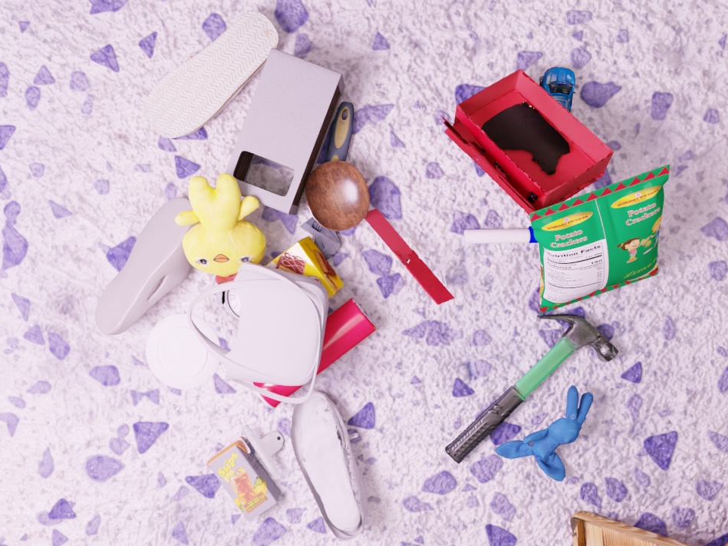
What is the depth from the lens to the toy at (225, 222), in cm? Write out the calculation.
Edges: (220, 174), (220, 282)
True size across the line of sight ≈ 17.2 cm
Size in pixels = 282 - 174 = 108 px
Focal length ≈ 700 px
Distance from the camera = focal length * true size / size in pixels = 700 * 17.2 / 108 = 111.5 cm
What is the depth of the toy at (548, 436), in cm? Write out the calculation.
Edges: (589, 392), (551, 478)
True size across the line of sight ≈ 15.4 cm
Size in pixels = sqrt((589 - 551)^2 + (478 - 392)^2) = 94 px
Distance from the camera = focal length * true size / size in pixels = 700 * 15.4 / 94 = 114.7 cm
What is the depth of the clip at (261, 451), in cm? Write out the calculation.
Edges: (271, 431), (271, 477)
True size across the line of sight ≈ 8.0 cm
Size in pixels = 477 - 431 = 46 px
Distance from the camera = focal length * true size / size in pixels = 700 * 8.0 / 46 = 121.7 cm
